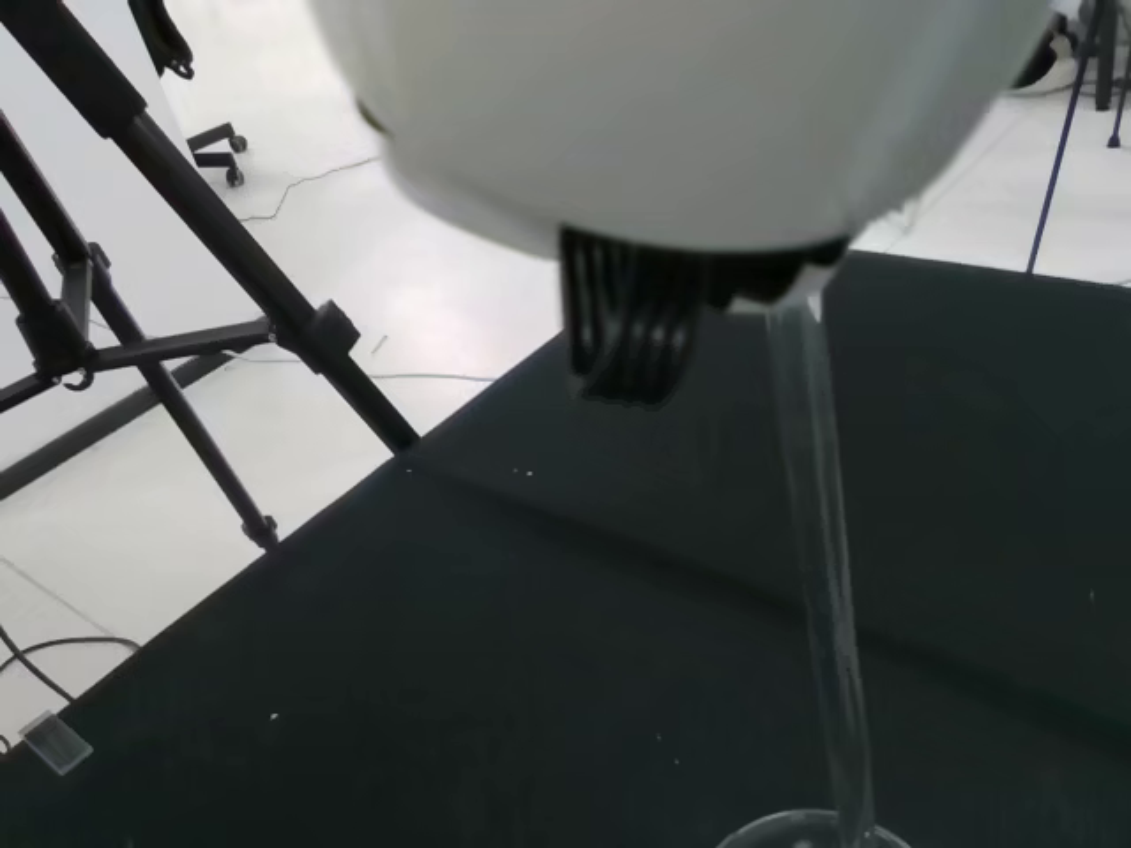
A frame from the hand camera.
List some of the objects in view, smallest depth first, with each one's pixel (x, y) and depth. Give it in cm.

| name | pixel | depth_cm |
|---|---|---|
| clear plastic piece | [46, 735] | 52.5 |
| black tripod | [87, 331] | 74.3 |

